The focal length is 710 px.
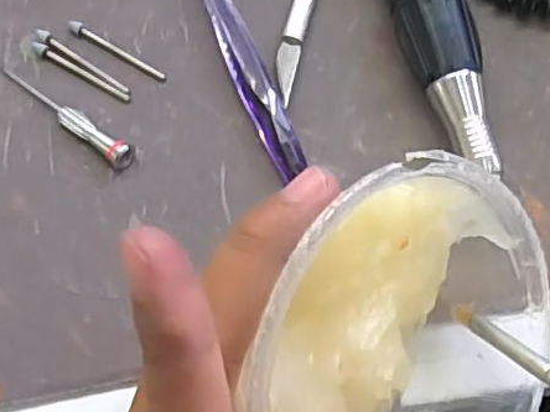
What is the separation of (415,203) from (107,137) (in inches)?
4.43

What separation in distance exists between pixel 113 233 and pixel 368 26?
0.388 ft

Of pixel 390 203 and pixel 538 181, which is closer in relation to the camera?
pixel 390 203

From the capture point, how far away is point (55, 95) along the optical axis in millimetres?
255

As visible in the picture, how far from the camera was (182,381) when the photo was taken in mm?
134

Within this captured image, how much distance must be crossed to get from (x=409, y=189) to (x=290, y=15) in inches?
4.04

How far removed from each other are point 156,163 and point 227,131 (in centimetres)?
2.6

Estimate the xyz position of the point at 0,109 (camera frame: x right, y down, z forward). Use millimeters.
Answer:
(-95, -34, 255)

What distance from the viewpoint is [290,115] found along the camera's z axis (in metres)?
0.249

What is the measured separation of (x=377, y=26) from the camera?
26.0cm

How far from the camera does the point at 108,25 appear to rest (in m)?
0.264

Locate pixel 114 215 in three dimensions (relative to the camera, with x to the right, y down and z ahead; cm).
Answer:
(-5.3, 0.3, 24.1)

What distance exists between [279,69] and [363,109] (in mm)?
33

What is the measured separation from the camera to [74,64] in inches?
10.14

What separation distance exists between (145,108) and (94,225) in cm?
4.5

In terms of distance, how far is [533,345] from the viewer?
7.99 inches

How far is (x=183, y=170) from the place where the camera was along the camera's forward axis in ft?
0.801

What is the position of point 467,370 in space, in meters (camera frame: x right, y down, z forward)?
(0.060, 0.051, 0.219)

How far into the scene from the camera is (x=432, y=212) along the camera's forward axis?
0.638 ft
